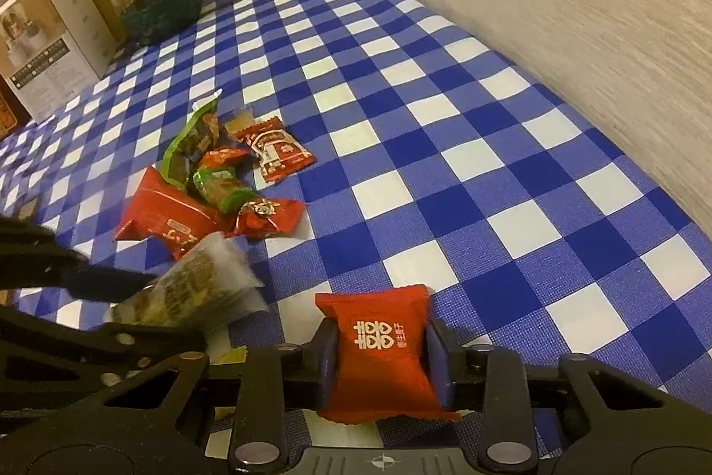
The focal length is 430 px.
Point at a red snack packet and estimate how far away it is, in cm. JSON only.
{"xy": [382, 379], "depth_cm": 11.7}
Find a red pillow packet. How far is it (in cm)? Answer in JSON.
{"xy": [158, 211], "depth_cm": 21.0}
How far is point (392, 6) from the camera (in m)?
0.390
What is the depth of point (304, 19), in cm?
41.8
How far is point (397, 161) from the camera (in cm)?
24.5
